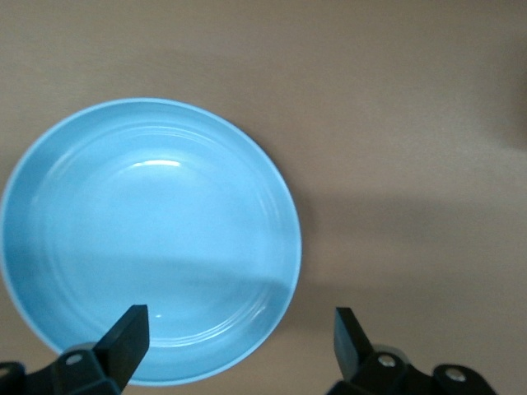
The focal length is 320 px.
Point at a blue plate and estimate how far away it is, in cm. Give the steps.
Position in the image: (143, 201)
Edges: (9, 180), (291, 297)
Size in the image = √((291 − 9)² + (297 − 180)²) = 305 px
Real size ≈ 19.9 cm
Distance = focal length × real size ÷ size in the image = 320 × 19.9 ÷ 305 = 20.9 cm
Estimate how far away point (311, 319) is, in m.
0.249
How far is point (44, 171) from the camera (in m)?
0.210
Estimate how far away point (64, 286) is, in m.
0.230
